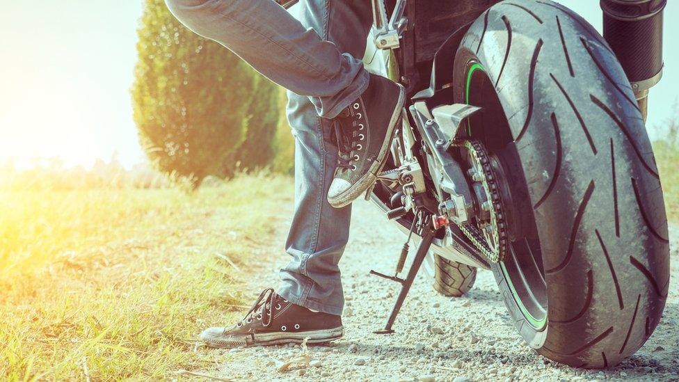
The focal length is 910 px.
The sneaker sole at pixel x=278, y=339 lies at a distance from the denim cuff at pixel x=309, y=303 of about 0.09 m.
In camera coordinates, the denim cuff at pixel x=309, y=303 has a depth of 1.73 m.
Checking the point at x=530, y=37 against the green stripe on rim at pixel x=502, y=267, the farther from the camera turns out to be the green stripe on rim at pixel x=502, y=267.
From the viewpoint of this photo, the wheel rim at pixel x=520, y=247 is 1.60 m away.
Seen from the camera, of the black sneaker at pixel x=275, y=325 and the point at x=572, y=136 the further one is the black sneaker at pixel x=275, y=325.
The point at x=520, y=305 is at a depth of 1.55 m.
